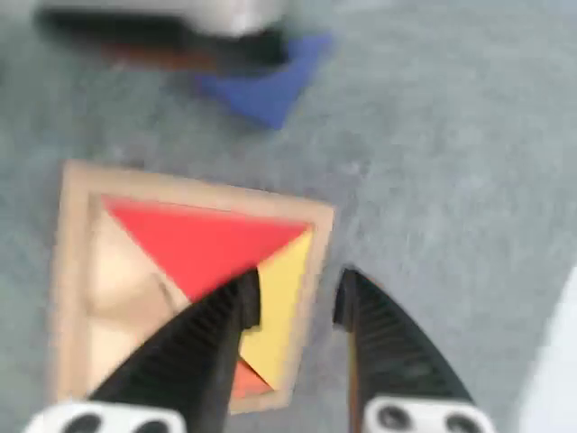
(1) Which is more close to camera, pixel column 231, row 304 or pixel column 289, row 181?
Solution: Pixel column 231, row 304.
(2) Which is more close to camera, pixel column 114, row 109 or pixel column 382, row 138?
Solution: Pixel column 114, row 109.
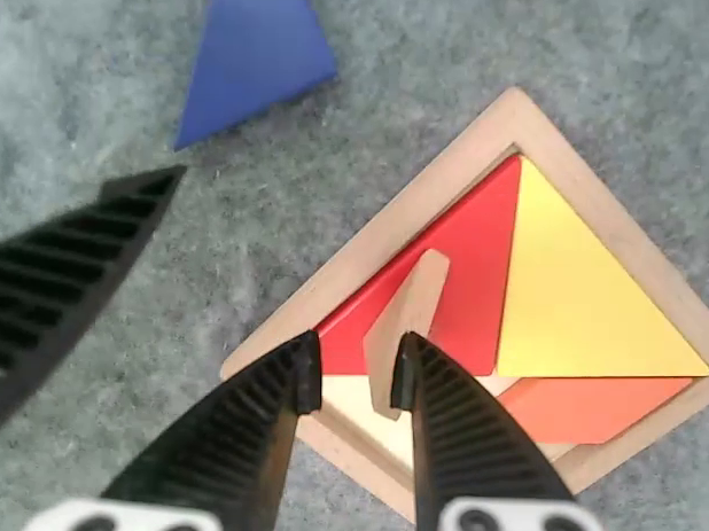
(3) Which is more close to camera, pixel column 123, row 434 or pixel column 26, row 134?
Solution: Pixel column 26, row 134.
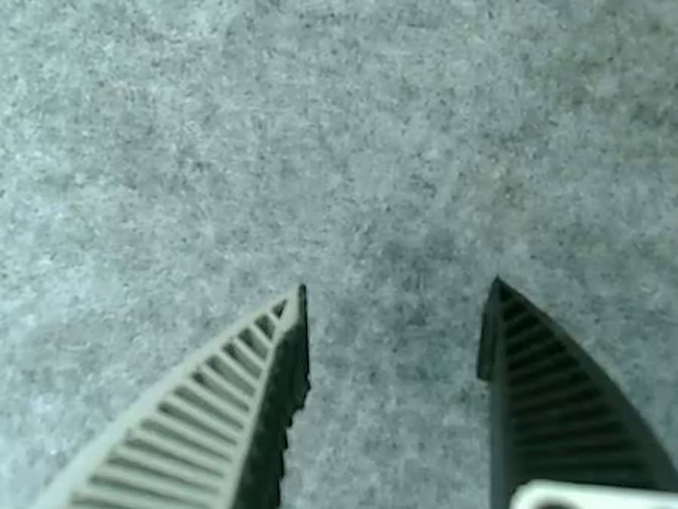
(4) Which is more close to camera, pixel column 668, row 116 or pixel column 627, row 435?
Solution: Pixel column 627, row 435.
